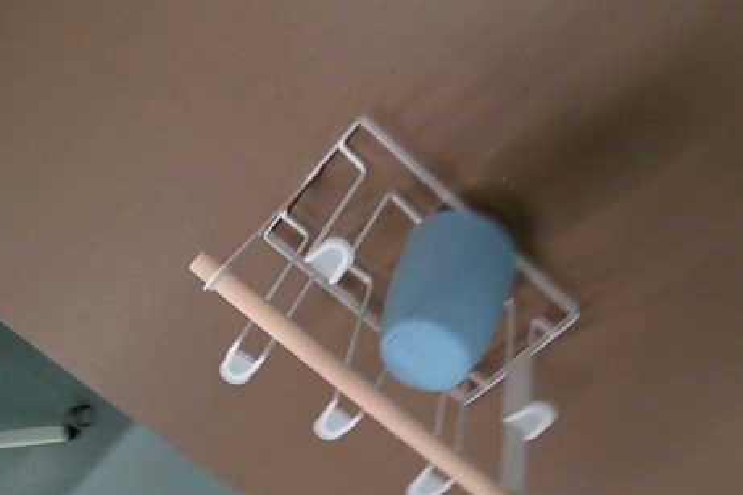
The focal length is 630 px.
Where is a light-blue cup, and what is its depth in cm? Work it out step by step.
Pixel: (452, 284)
Edge pixels: (391, 281), (500, 318)
Span in pixels = √((500 − 391)² + (318 − 281)²) = 115 px
Physical span ≈ 7.0 cm
Distance from the camera = focal length × physical span ÷ span in pixels = 630 × 7.0 ÷ 115 = 38.3 cm
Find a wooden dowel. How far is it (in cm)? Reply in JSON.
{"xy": [203, 265], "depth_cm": 32.9}
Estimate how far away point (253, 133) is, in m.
0.471
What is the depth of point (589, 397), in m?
0.536
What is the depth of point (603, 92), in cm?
41.1
